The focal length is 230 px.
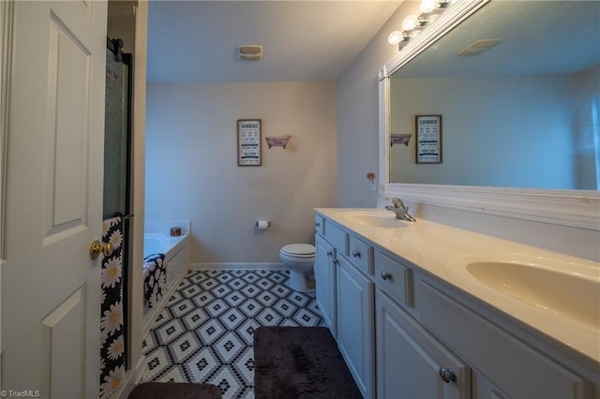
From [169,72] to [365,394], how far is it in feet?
10.2

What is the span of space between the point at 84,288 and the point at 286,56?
7.38ft

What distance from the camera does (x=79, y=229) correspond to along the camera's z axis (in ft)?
2.28

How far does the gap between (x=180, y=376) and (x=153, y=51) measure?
8.28 feet

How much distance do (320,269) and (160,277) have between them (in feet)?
4.11

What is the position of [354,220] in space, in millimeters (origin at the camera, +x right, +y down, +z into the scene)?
(376, 145, 1571)

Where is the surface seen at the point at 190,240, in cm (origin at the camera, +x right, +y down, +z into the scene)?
(-131, 49, 276)

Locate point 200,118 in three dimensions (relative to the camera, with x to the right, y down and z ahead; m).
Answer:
(-1.18, -0.96, 2.71)

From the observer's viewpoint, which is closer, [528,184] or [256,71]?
[528,184]

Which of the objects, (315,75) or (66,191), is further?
(315,75)

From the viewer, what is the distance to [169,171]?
272 cm

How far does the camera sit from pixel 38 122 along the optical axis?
0.53 m

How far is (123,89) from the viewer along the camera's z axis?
111 centimetres

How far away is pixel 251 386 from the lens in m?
1.22

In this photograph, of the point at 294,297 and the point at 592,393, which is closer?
the point at 592,393

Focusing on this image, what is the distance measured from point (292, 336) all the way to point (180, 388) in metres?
0.70

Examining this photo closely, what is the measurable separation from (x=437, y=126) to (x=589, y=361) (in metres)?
1.25

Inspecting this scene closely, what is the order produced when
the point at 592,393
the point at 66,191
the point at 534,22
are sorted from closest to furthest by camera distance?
the point at 592,393, the point at 66,191, the point at 534,22

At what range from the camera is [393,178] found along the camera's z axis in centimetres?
168

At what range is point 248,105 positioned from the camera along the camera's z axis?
2.72m

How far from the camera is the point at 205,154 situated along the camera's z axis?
273 cm

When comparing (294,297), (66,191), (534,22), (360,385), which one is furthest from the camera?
(294,297)

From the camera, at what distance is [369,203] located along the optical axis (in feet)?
6.57
